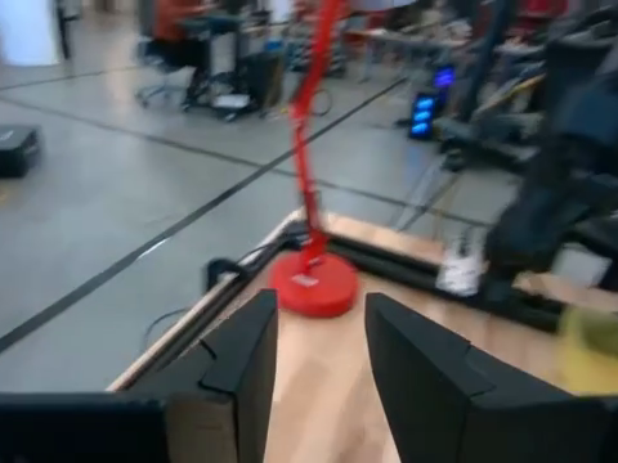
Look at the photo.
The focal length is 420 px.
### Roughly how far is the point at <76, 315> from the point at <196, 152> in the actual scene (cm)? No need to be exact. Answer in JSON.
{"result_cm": 198}

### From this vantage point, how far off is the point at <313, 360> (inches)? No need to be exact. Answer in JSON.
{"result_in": 22}

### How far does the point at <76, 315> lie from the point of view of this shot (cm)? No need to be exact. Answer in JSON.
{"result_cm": 169}

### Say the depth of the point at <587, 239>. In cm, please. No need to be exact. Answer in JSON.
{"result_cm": 84}

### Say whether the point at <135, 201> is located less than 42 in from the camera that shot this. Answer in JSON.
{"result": false}

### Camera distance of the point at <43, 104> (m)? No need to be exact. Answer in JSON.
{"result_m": 4.03}

